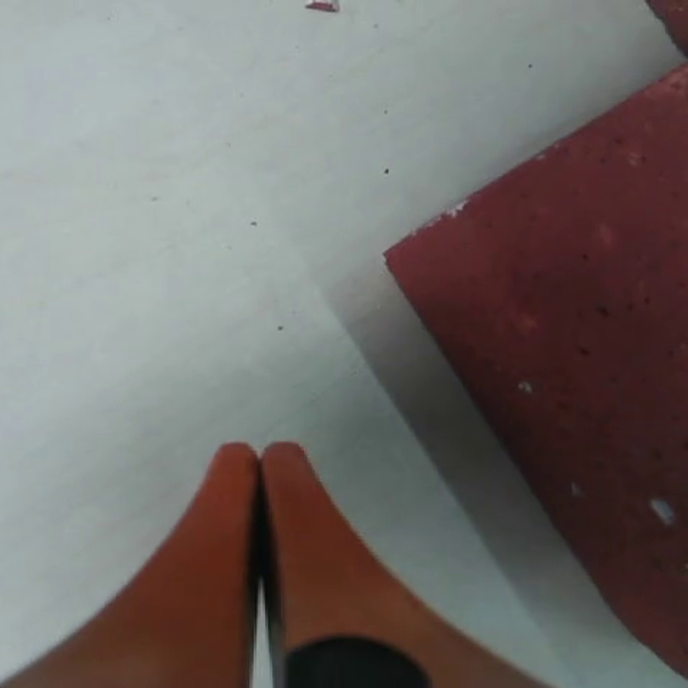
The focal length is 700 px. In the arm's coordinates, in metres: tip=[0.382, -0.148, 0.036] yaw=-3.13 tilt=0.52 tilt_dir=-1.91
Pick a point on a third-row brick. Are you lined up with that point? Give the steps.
Third-row brick: pixel (584, 387)
Spot straight below the gripper: (218, 472)
Error right in the image ~ 0.064 m
Error up in the image ~ 0.019 m
Image right, in the arm's axes = (cos(yaw), sin(yaw)) = (cos(-3.13), sin(-3.13)) = (-1.000, -0.012)
Image up, in the arm's axes = (-sin(yaw), cos(yaw)) = (0.012, -1.000)
Move = error right * image right + error up * image up = 0.064 * (-1.000, -0.012) + 0.019 * (0.012, -1.000) = (-0.064, -0.020) m
New position = tip + move = (0.382, -0.148) + (-0.064, -0.020) = (0.318, -0.168) m
Distance to move = sqrt((-0.064)**2 + (-0.020)**2) = 0.067 m
Lined up (within 0.02 m)? 0.067 >= 0.02, so no
